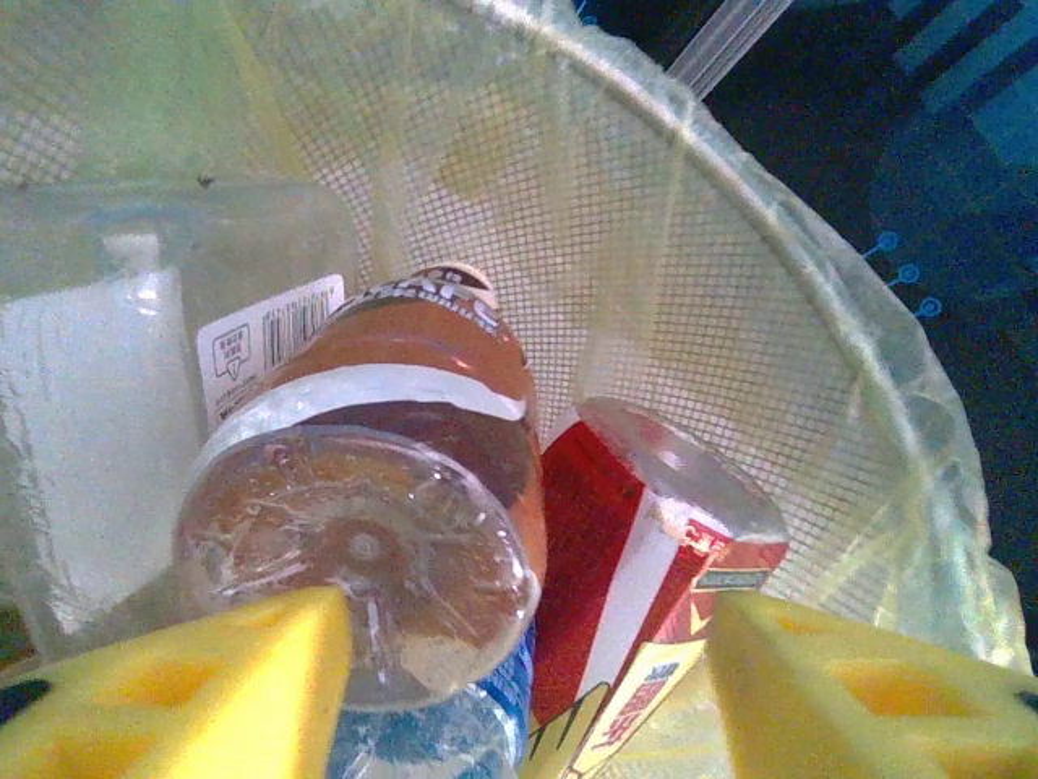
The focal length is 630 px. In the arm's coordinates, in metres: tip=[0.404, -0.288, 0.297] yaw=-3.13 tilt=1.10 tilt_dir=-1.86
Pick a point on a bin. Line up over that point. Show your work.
Bin: at (811, 325)
Going straight down, the gripper lands at: (518, 623)
Error right in the picture ≈ 0.098 m
Error up in the picture ≈ 0.093 m
Picture right, in the arm's axes = (cos(yaw), sin(yaw)) = (cos(-3.13), sin(-3.13)) = (-1.000, -0.012)
Picture up, in the arm's axes = (-sin(yaw), cos(yaw)) = (0.012, -1.000)
Move = error right × picture right + error up × picture up = 0.098 × (-1.000, -0.012) + 0.093 × (0.012, -1.000) = (-0.097, -0.094) m
Goal = tip + move = (0.404, -0.288) + (-0.097, -0.094) = (0.307, -0.382) m
Distance to move = √((-0.097)² + (-0.094)²) = 0.135 m
Already lined up (within 0.02 m)? 0.135 ≥ 0.02, so no
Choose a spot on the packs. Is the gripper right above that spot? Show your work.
Packs: at (633, 568)
Going straight down, the gripper lands at: (518, 623)
Error right in the picture ≈ 0.055 m
Error up in the picture ≈ 0.025 m
Picture right, in the arm's axes = (cos(yaw), sin(yaw)) = (cos(-3.13), sin(-3.13)) = (-1.000, -0.012)
Picture up, in the arm's axes = (-sin(yaw), cos(yaw)) = (0.012, -1.000)
Move = error right × picture right + error up × picture up = 0.055 × (-1.000, -0.012) + 0.025 × (0.012, -1.000) = (-0.055, -0.026) m
Goal = tip + move = (0.404, -0.288) + (-0.055, -0.026) = (0.349, -0.314) m
Distance to move = √((-0.055)² + (-0.026)²) = 0.061 m
Lined up (within 0.02 m)? 0.061 ≥ 0.02, so no
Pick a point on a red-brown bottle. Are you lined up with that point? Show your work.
Red-brown bottle: at (365, 537)
Going straight down, the gripper lands at: (518, 623)
Error right in the picture ≈ -0.024 m
Error up in the picture ≈ 0.009 m
Picture right, in the arm's axes = (cos(yaw), sin(yaw)) = (cos(-3.13), sin(-3.13)) = (-1.000, -0.012)
Picture up, in the arm's axes = (-sin(yaw), cos(yaw)) = (0.012, -1.000)
Move = error right × picture right + error up × picture up = -0.024 × (-1.000, -0.012) + 0.009 × (0.012, -1.000) = (0.024, -0.009) m
Goal = tip + move = (0.404, -0.288) + (0.024, -0.009) = (0.428, -0.297) m
Distance to move = √(0.024² + (-0.009)²) = 0.026 m
Lined up (within 0.02 m)? 0.026 ≥ 0.02, so no
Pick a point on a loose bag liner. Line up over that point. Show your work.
Loose bag liner: at (909, 489)
Going straight down, the gripper lands at: (518, 623)
Error right in the picture ≈ 0.116 m
Error up in the picture ≈ 0.045 m
Picture right, in the arm's axes = (cos(yaw), sin(yaw)) = (cos(-3.13), sin(-3.13)) = (-1.000, -0.012)
Picture up, in the arm's axes = (-sin(yaw), cos(yaw)) = (0.012, -1.000)
Move = error right × picture right + error up × picture up = 0.116 × (-1.000, -0.012) + 0.045 × (0.012, -1.000) = (-0.115, -0.046) m
Goal = tip + move = (0.404, -0.288) + (-0.115, -0.046) = (0.289, -0.334) m
Distance to move = √((-0.115)² + (-0.046)²) = 0.124 m
Already lined up (within 0.02 m)? 0.124 ≥ 0.02, so no
